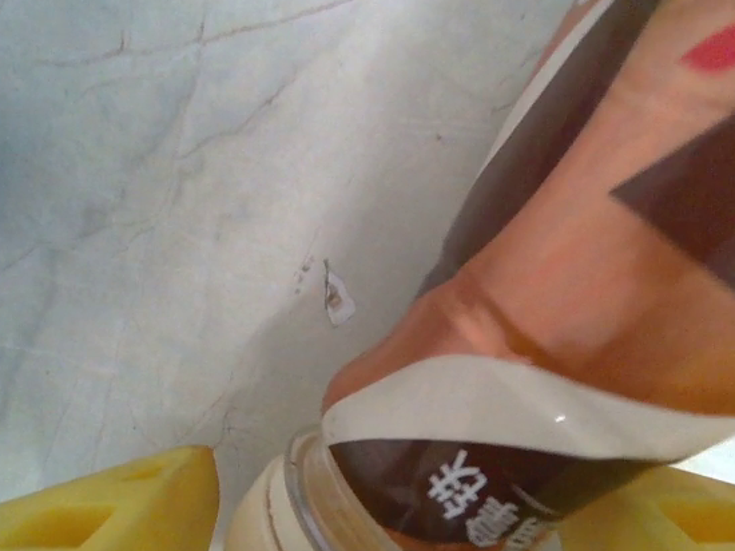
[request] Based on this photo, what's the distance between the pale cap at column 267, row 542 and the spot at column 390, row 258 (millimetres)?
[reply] 50 millimetres
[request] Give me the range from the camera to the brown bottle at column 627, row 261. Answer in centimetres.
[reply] 4.8 centimetres
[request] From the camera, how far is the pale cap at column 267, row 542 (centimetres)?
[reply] 7.5 centimetres
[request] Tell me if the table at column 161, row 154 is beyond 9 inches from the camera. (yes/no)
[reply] no
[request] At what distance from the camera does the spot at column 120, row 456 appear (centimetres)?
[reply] 10.1 centimetres
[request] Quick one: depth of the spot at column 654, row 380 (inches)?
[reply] 1.9 inches
